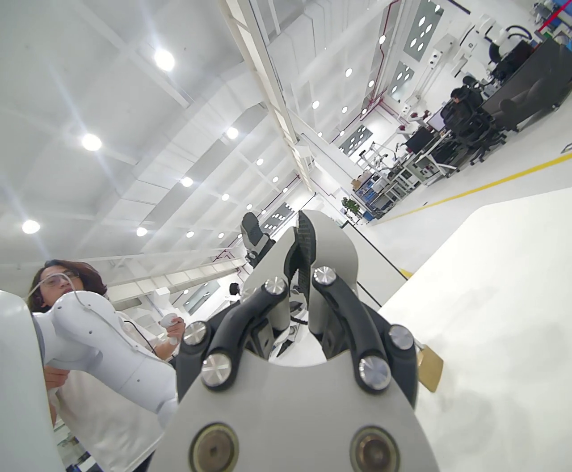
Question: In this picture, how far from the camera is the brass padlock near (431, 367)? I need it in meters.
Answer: Roughly 0.261m from the viewpoint.

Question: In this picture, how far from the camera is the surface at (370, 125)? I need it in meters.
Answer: Roughly 6.203m from the viewpoint.

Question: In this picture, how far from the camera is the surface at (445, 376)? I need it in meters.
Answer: Roughly 0.249m from the viewpoint.

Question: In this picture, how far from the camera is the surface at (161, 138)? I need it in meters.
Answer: Roughly 3.097m from the viewpoint.

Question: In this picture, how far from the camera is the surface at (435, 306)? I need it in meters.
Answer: Roughly 0.375m from the viewpoint.

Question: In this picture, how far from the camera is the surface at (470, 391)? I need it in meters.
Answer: Roughly 0.208m from the viewpoint.

